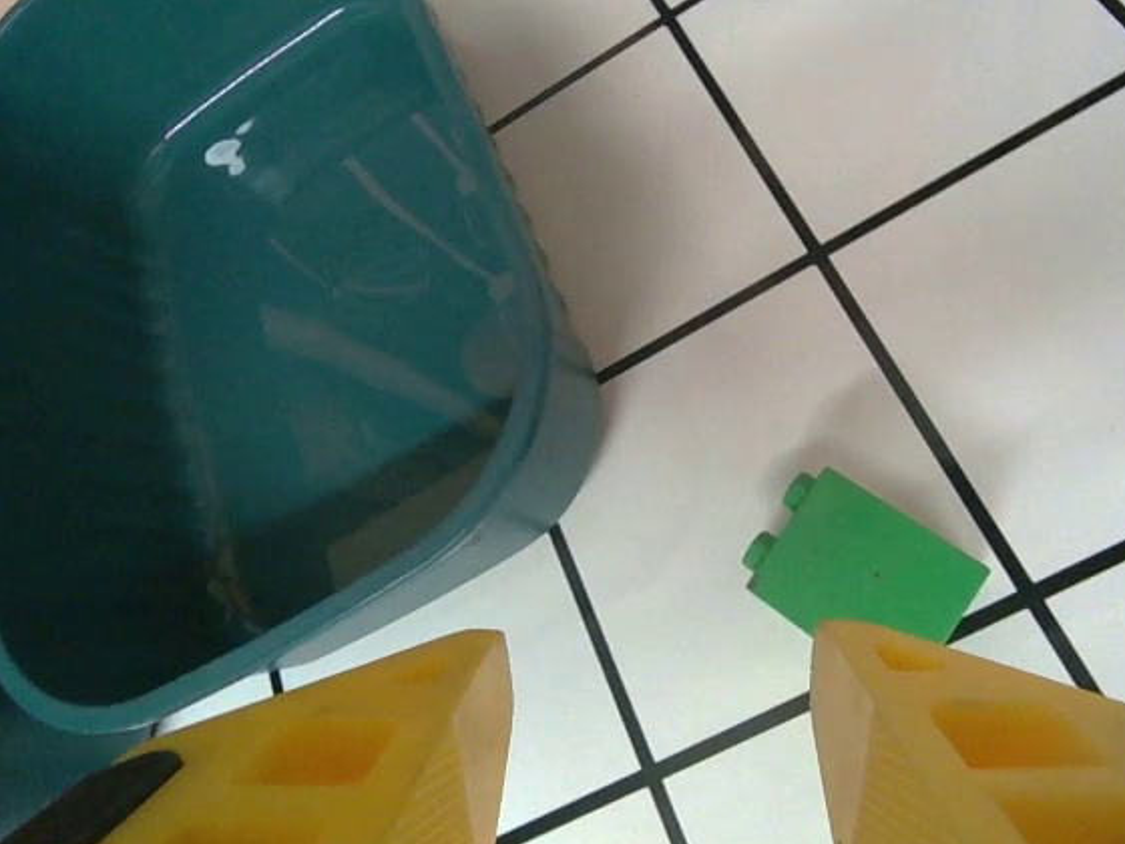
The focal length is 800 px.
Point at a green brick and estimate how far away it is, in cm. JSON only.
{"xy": [852, 557], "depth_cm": 16.4}
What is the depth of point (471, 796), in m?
0.075
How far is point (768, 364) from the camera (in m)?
0.214
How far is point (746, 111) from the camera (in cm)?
23.8
